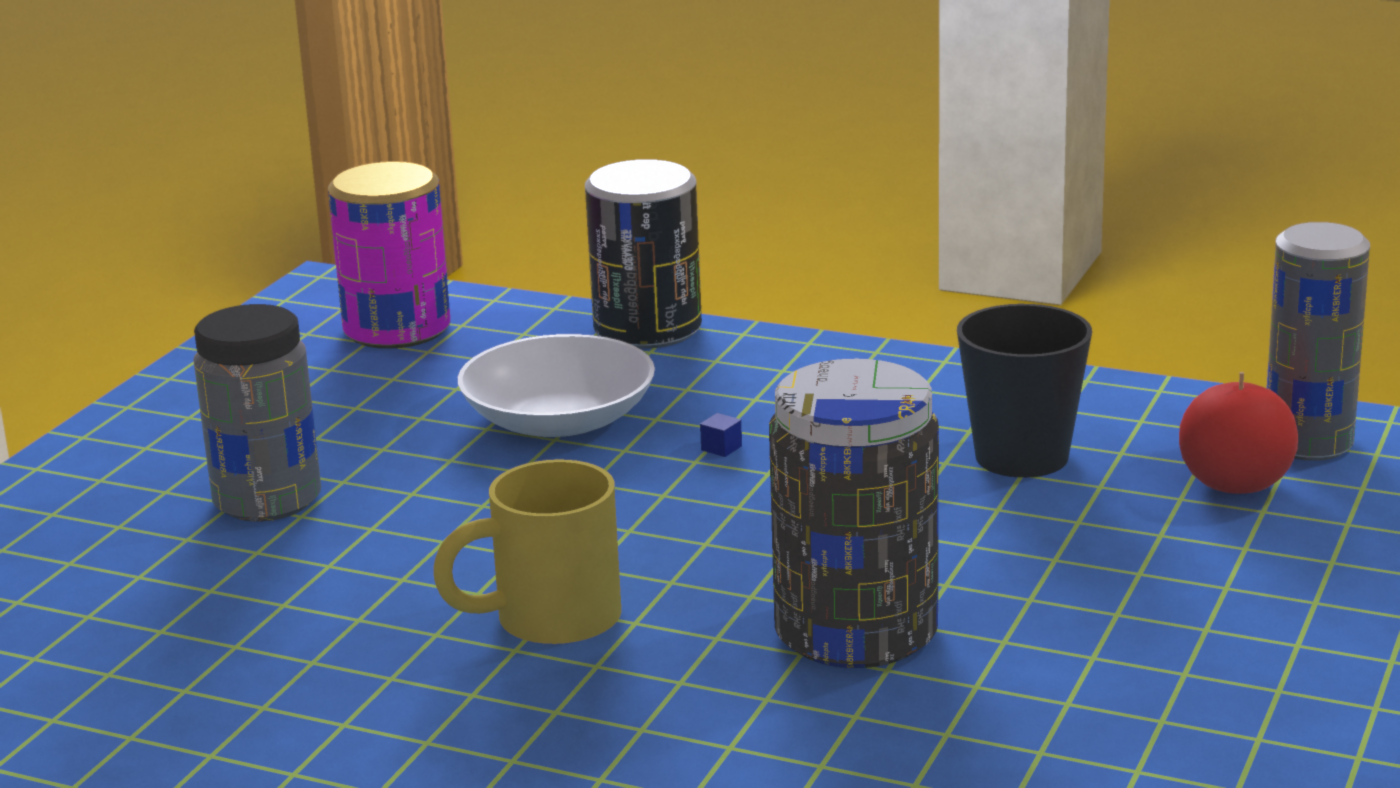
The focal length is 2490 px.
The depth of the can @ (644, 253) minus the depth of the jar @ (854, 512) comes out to 0.40 m.
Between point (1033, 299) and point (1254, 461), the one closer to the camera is point (1254, 461).
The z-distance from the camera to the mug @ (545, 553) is 1.29 m.
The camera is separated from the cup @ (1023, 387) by 1.44 m.
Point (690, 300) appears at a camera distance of 1.66 m.
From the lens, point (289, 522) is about 1.45 m away.
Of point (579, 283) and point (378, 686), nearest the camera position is point (378, 686).
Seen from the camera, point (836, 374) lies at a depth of 1.27 m.
